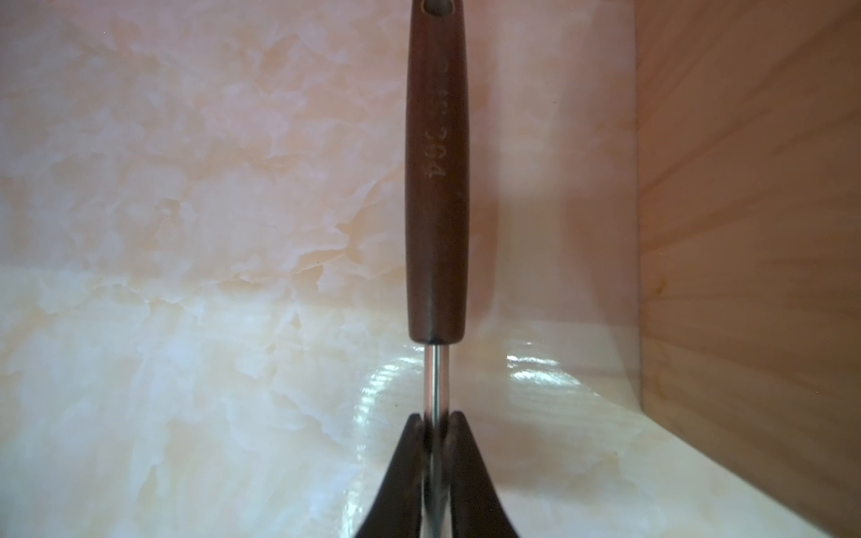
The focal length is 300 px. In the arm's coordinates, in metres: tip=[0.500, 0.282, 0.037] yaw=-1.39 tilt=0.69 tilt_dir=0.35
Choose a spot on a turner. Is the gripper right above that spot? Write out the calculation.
Turner: pixel (436, 186)
Going straight down, the gripper lands at: (434, 430)
Error right in the image ~ 0.003 m
Error up in the image ~ 0.067 m
Image right, in the arm's axes = (cos(yaw), sin(yaw)) = (cos(-1.39), sin(-1.39)) = (0.180, -0.984)
Image up, in the arm's axes = (-sin(yaw), cos(yaw)) = (0.984, 0.180)
Move = error right * image right + error up * image up = 0.003 * (0.180, -0.984) + 0.067 * (0.984, 0.180) = (0.066, 0.009) m
New position = tip + move = (0.500, 0.282) + (0.066, 0.009) = (0.566, 0.291) m
Distance to move = sqrt(0.066**2 + 0.009**2) = 0.067 m
Lined up (within 0.02 m)? 0.067 >= 0.02, so no
